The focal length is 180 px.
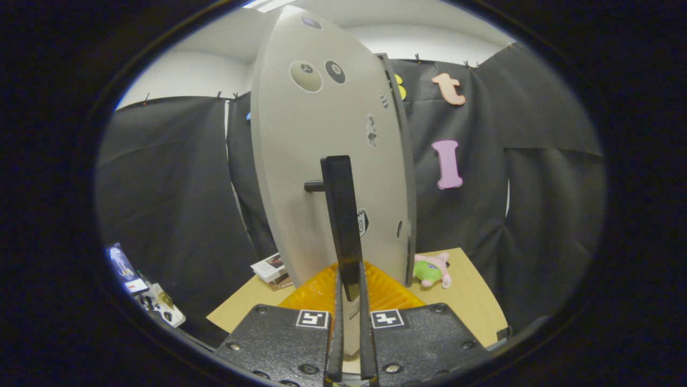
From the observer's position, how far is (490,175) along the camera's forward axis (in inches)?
28.69

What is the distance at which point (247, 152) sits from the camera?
928 mm

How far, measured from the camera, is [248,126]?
34.94 inches

